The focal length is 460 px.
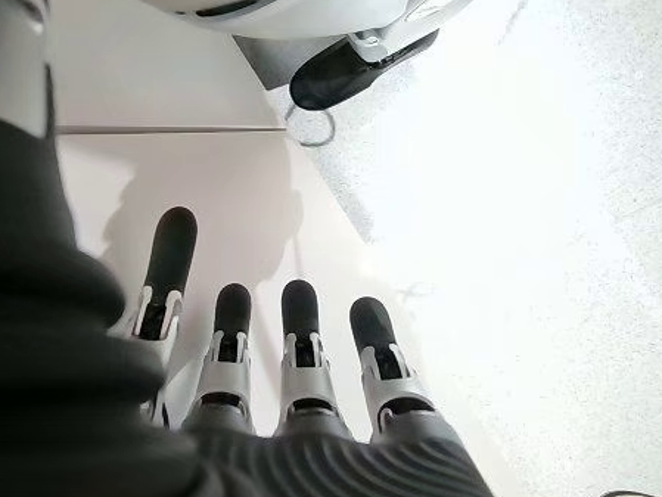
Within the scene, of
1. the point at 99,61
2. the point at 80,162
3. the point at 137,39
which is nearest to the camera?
the point at 80,162

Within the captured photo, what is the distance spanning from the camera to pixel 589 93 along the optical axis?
1.804 ft

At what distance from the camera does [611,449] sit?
0.658m

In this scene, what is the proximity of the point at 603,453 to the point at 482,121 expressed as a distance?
42.5 cm

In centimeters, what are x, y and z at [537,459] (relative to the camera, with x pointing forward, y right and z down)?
(67.1, 24.7, 25.8)

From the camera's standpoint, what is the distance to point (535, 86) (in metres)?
0.551

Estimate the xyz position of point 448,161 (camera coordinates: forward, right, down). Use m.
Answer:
(0.580, 0.136, -0.105)

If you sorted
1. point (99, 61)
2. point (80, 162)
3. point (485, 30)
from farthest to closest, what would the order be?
point (485, 30) → point (99, 61) → point (80, 162)

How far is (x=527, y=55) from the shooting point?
544 mm

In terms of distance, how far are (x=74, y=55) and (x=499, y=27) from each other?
492 millimetres

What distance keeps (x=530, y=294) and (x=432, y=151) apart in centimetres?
20.4

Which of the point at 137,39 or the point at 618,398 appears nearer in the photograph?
the point at 137,39

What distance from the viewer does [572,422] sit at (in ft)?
2.142

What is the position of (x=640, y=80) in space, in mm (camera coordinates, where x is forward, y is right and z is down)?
(544, 314, -178)

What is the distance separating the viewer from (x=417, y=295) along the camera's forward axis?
627 millimetres

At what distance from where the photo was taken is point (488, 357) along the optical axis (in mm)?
640

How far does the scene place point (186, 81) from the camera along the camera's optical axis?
0.904 ft

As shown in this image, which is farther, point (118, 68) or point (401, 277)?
point (401, 277)

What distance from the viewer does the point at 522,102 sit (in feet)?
1.826

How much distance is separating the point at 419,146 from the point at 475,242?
0.134 meters

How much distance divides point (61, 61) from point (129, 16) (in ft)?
0.361

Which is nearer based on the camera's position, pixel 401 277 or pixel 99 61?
pixel 99 61

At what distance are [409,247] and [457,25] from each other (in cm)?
26.1
